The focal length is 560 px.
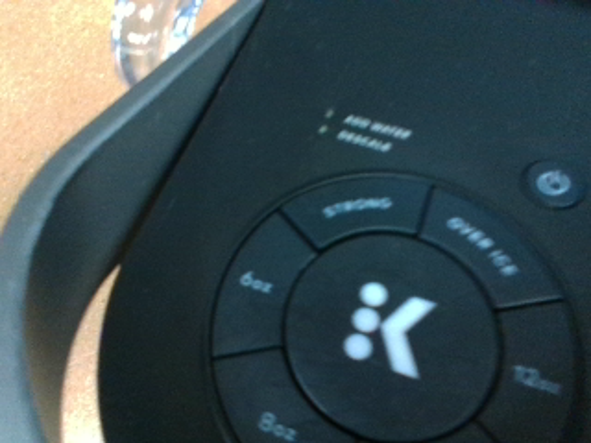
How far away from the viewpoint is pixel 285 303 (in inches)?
4.27

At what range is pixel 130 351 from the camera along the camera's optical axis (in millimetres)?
107

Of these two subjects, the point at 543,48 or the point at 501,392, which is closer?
the point at 501,392

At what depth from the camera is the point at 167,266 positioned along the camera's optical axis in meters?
0.113

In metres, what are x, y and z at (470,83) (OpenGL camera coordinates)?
(0.037, 0.031, -0.127)

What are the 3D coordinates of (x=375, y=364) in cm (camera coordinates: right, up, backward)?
(1.3, -2.6, -10.3)

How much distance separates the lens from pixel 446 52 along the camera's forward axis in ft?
0.431

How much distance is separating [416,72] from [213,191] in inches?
2.11

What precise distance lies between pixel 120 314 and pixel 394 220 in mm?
57

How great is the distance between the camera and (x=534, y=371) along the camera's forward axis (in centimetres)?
10.1

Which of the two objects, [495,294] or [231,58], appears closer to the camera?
[495,294]

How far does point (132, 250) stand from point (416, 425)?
0.064 meters

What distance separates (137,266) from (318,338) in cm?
3.9

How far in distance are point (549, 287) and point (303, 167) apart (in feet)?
0.177

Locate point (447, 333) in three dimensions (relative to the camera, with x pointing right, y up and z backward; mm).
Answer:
(26, -21, -104)

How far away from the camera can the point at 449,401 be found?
0.100 meters

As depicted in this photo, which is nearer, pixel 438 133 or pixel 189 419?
pixel 189 419

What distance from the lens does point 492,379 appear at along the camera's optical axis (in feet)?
0.331

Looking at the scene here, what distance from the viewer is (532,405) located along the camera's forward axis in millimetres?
99

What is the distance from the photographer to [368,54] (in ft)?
0.434
